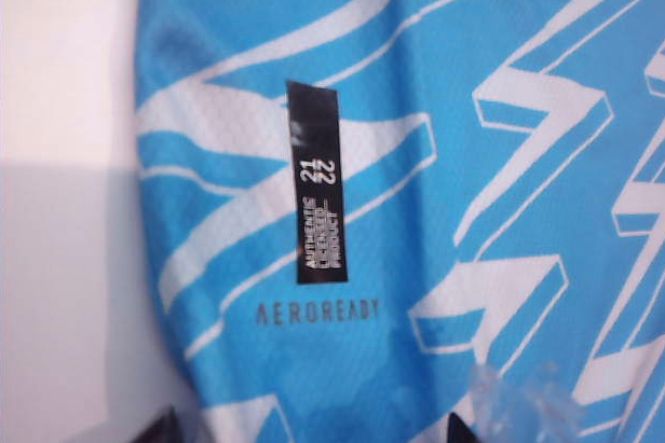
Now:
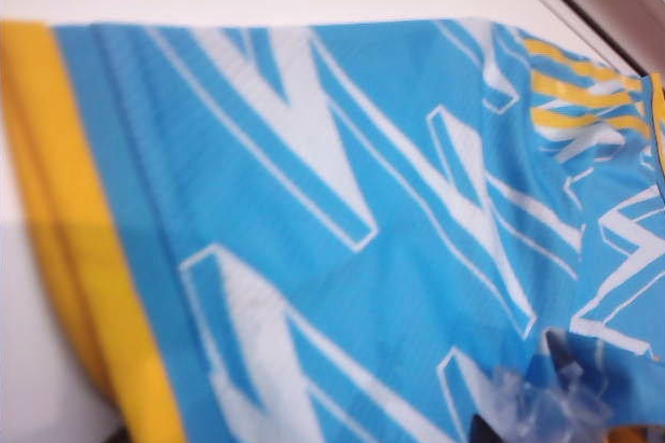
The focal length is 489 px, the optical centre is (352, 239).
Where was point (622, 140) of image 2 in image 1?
out of view
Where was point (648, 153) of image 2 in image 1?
out of view
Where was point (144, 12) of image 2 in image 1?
out of view
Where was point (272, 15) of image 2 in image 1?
out of view
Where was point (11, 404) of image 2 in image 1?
out of view
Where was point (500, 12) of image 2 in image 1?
out of view
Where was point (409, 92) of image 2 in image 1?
out of view
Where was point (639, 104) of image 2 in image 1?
out of view
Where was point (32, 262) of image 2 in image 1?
out of view
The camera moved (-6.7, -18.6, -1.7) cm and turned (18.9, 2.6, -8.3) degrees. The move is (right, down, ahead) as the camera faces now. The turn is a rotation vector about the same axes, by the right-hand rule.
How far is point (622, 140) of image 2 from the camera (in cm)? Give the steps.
Same point in image 1: out of view, so can't triangulate
Depth ≈ 29.6 cm
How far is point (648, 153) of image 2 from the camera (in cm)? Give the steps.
Same point in image 1: out of view, so can't triangulate
Depth ≈ 32.8 cm
